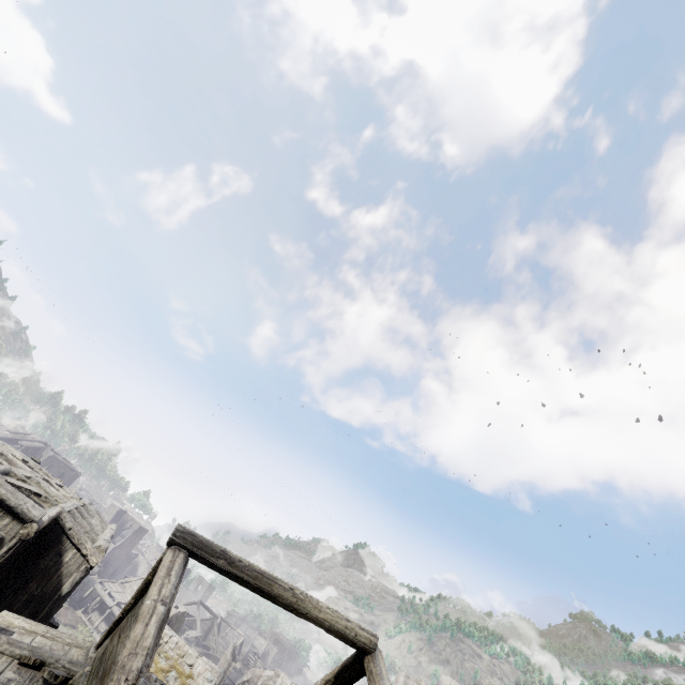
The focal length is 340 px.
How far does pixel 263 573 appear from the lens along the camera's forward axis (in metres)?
7.36

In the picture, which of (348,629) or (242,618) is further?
(242,618)

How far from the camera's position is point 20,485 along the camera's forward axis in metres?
11.9

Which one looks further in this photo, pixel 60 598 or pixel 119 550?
pixel 119 550

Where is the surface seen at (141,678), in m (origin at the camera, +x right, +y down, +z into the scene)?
(-2.49, 4.17, 4.25)

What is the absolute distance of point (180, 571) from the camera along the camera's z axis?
6383 millimetres

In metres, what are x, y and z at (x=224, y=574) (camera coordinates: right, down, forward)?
(-2.46, 4.81, 7.11)

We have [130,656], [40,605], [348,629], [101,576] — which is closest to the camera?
[130,656]

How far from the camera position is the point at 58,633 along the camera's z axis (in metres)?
8.74

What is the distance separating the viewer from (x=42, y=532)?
12.3 metres

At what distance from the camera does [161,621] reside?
5.25 metres

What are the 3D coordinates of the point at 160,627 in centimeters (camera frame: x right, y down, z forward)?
(-276, 431, 518)

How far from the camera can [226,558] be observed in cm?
718

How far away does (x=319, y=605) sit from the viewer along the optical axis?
7.46 metres

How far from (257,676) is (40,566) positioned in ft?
98.9

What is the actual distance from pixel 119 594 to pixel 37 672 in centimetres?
4345

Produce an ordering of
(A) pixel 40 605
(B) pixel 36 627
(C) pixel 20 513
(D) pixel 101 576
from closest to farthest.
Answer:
(B) pixel 36 627, (C) pixel 20 513, (A) pixel 40 605, (D) pixel 101 576

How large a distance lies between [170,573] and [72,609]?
46.9 meters

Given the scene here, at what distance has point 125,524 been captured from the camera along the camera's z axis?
61594 mm

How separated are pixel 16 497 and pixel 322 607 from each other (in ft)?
33.7

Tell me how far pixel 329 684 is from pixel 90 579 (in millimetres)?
55906

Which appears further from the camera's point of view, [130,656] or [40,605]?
[40,605]

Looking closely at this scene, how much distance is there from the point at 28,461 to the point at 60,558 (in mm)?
6065
